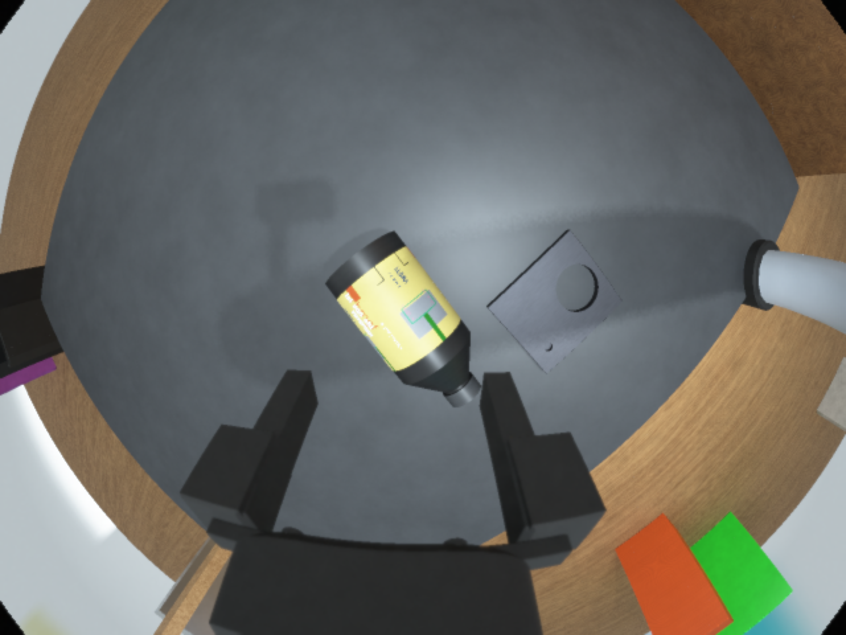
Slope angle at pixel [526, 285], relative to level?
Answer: about 1°
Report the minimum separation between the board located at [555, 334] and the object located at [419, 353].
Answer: about 1 inch
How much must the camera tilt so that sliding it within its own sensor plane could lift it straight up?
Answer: about 77°
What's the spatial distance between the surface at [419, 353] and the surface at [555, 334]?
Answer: about 5 inches
